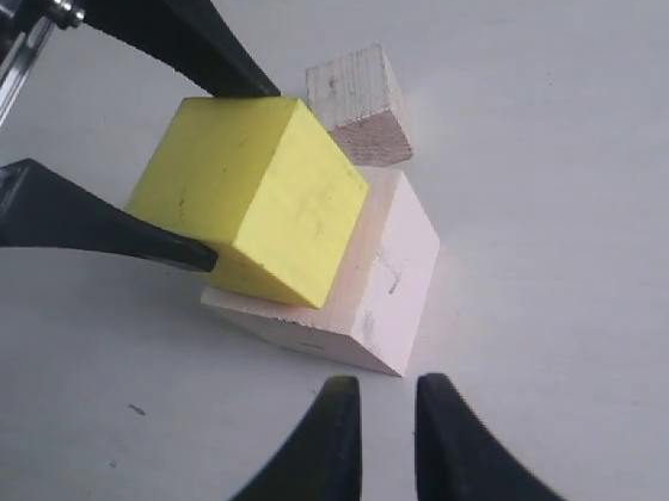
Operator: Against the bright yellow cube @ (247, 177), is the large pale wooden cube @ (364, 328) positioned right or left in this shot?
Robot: right
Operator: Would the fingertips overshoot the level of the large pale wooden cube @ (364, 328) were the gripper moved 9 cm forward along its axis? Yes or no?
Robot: No.
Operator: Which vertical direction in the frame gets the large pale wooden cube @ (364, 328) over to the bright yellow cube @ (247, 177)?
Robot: up
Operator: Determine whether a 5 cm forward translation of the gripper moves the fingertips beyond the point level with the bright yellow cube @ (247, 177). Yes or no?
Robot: No.
